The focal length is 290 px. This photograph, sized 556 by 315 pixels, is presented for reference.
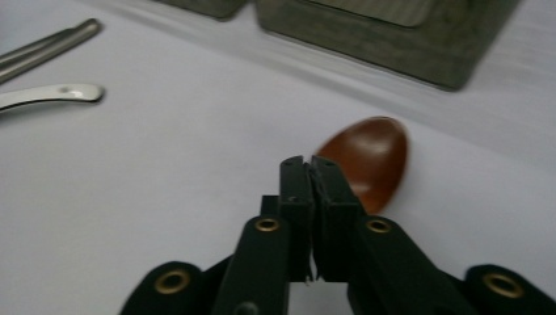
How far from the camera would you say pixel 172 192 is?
0.15 metres

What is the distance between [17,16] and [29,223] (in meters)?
0.23

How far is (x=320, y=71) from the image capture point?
187mm

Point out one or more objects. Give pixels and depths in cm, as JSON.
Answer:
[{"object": "brown wooden spoon", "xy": [366, 158], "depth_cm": 12.9}]

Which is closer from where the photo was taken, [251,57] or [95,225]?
[95,225]

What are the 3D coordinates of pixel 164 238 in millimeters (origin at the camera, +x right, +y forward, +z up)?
(-55, 139, -39)

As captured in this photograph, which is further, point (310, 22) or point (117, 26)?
point (117, 26)

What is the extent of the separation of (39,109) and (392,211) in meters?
0.24

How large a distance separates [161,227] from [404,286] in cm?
12.2

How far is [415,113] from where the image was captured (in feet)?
0.52

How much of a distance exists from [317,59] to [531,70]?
0.13 m

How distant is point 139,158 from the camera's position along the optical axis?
166 mm

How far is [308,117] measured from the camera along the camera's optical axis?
167mm

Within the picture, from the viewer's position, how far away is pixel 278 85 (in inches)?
7.23

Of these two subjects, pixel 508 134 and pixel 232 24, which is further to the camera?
pixel 232 24

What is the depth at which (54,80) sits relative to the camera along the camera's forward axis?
0.696ft

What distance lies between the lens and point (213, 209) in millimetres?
144

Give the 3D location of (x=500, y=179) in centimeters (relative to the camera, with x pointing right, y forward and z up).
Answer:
(10.5, 13.3, -1.0)
